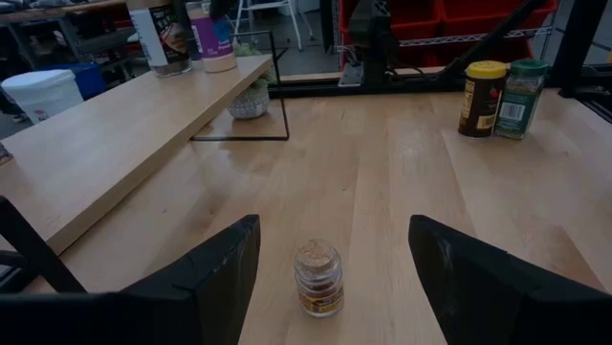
Switching this landscape shot to portrait by rotating it 90 degrees to the left, is the tan-lidded jar at <163, 37> below or above the small cork-topped jar at <317, 264>? Format: JSON -> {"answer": "below"}
If the photo were rotated 180 degrees, would the tan-lidded jar at <163, 37> be to the left or right of the small cork-topped jar at <317, 264>? Format: JSON -> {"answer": "right"}
